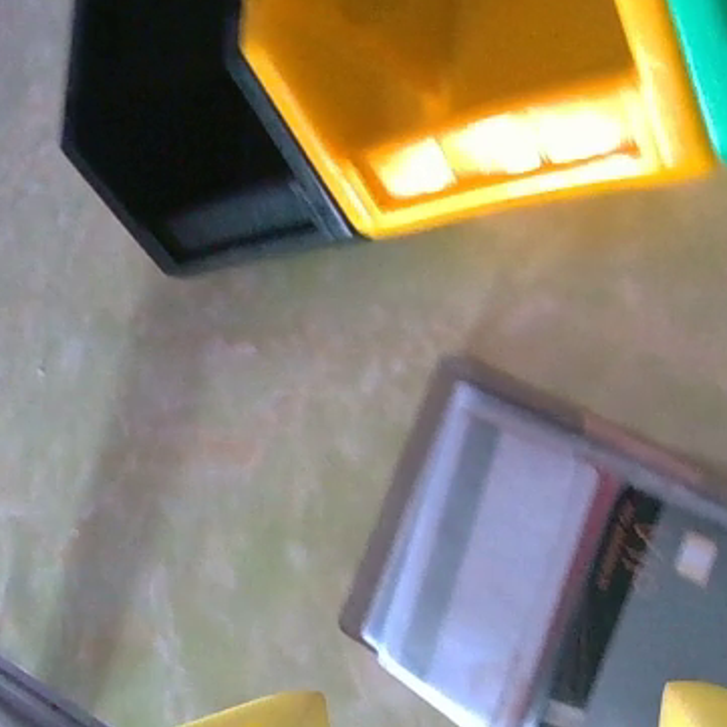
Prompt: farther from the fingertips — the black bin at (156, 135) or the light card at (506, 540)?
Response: the black bin

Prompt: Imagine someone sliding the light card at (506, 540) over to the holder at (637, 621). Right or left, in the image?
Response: right

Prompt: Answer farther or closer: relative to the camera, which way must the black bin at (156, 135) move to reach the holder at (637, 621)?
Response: closer

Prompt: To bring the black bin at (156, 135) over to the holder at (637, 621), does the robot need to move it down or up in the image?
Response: down

